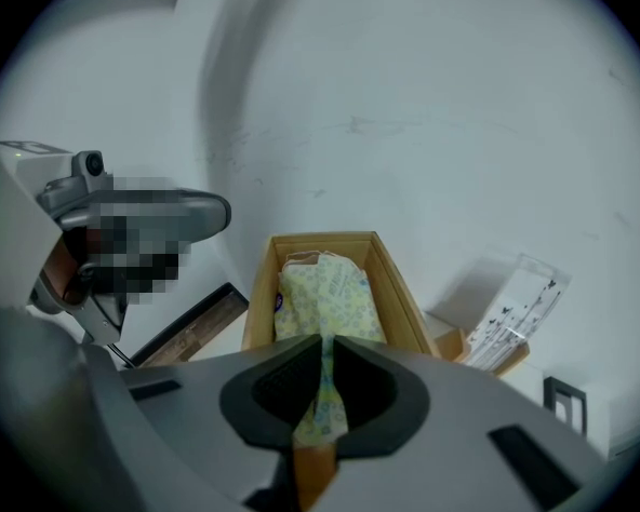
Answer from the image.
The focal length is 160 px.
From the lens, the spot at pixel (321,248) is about 0.172m away.
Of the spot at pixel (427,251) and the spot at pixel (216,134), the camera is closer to the spot at pixel (427,251).
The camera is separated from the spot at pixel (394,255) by 0.172m.
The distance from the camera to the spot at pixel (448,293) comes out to 0.148m.
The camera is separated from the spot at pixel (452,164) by 0.095m.
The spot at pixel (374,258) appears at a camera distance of 0.155m.
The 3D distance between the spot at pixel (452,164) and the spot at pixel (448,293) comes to 0.130m.
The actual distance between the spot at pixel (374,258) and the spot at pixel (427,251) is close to 0.055m.
